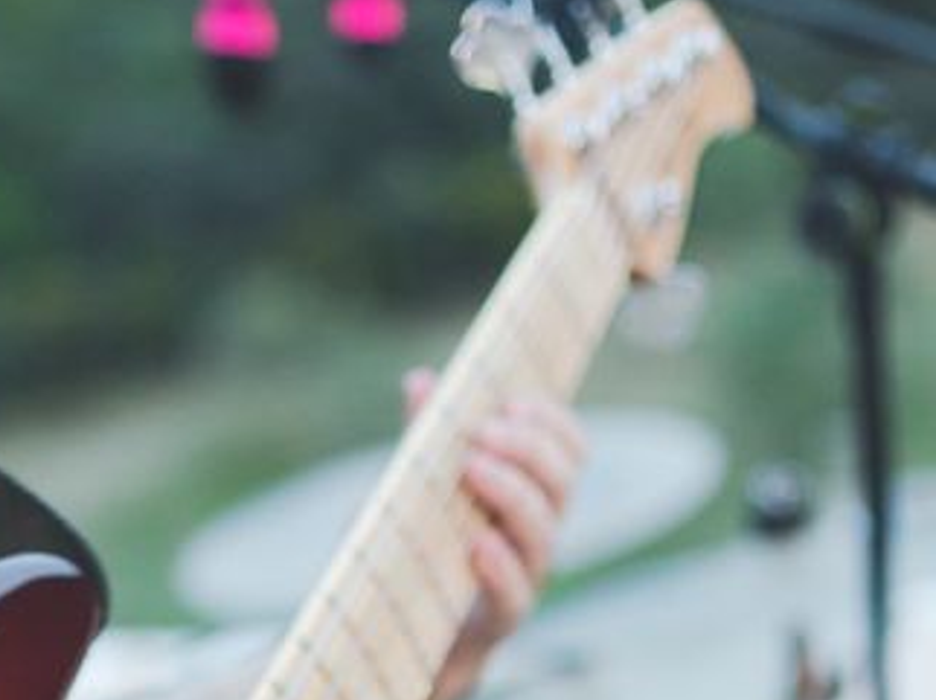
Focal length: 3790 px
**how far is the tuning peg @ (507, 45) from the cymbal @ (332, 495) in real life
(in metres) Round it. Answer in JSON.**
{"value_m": 1.4}

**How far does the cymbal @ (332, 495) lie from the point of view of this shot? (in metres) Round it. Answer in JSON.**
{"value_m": 3.2}

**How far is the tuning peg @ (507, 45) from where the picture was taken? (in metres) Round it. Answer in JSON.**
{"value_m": 1.8}

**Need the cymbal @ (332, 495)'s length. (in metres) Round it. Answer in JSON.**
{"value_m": 0.5}

